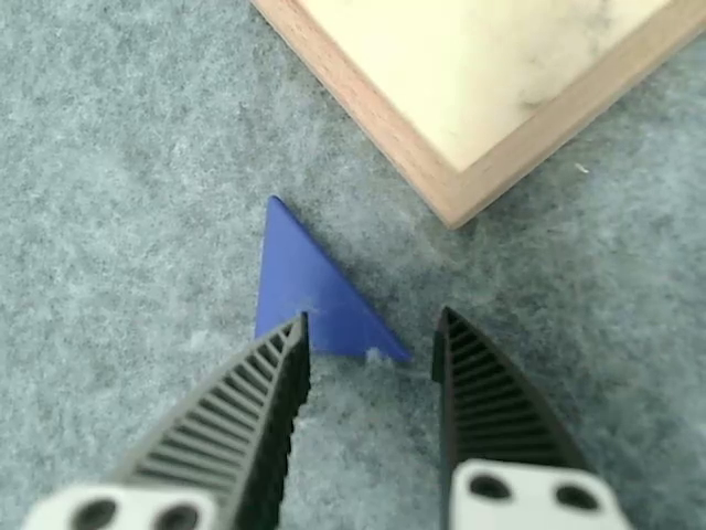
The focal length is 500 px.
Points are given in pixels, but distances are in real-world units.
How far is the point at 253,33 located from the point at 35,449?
160 millimetres

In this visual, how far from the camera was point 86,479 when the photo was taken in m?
0.17

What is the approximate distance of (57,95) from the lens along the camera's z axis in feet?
0.61

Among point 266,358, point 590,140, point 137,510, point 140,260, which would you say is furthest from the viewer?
point 140,260

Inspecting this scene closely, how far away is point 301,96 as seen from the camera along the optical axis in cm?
16.0

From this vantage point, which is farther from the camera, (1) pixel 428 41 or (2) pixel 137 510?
(1) pixel 428 41

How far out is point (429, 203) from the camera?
13.1 cm

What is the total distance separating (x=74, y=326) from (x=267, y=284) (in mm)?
78

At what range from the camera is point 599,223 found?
5.27 inches

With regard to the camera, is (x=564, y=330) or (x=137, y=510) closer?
(x=137, y=510)

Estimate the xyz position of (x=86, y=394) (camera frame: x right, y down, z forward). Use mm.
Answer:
(-86, 45, 169)

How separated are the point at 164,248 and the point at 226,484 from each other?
0.10 m

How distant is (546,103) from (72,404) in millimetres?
175

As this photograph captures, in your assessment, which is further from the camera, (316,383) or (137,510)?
(316,383)

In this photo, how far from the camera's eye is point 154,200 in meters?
0.17

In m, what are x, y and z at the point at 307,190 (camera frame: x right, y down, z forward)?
(-0.011, -0.021, 0.155)

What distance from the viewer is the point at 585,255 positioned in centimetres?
13.4

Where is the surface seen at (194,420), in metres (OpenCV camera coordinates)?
(-0.027, 0.030, 0.093)

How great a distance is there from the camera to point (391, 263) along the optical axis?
147 millimetres

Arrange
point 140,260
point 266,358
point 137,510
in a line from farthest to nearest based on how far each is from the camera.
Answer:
point 140,260
point 266,358
point 137,510

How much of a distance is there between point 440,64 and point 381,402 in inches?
3.80

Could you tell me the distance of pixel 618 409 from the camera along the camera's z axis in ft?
0.42

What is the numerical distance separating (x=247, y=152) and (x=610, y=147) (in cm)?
10.6
